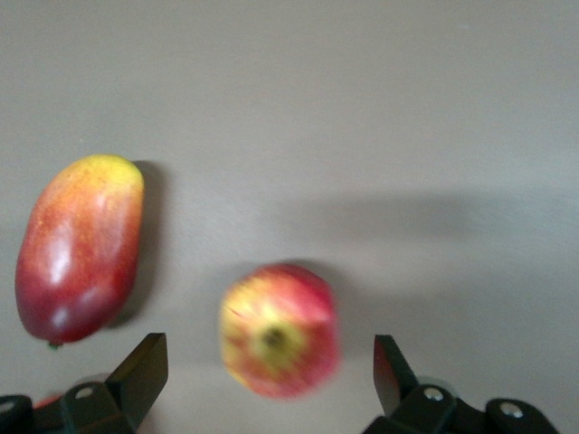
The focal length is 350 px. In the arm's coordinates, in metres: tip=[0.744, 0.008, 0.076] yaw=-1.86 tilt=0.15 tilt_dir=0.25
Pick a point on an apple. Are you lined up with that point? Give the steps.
Apple: pixel (280, 345)
Spot straight below the gripper: (273, 346)
Gap right in the image: about 0.004 m
Gap up in the image: about 0.000 m
Image right, in the arm's axes = (cos(yaw), sin(yaw)) = (cos(-1.86), sin(-1.86)) = (-0.285, -0.958)
Image up, in the arm's axes = (-sin(yaw), cos(yaw)) = (0.958, -0.285)
Move = gap right * image right + gap up * image up = 0.004 * (-0.285, -0.958) + 0.000 * (0.958, -0.285) = (-0.001, -0.004) m
New position = tip + move = (0.744, 0.008) + (-0.001, -0.004) = (0.743, 0.004) m
Length of the move = sqrt((-0.001)^2 + (-0.004)^2) = 0.004 m
Lined up (within 0.02 m)? 0.004 < 0.02, so yes
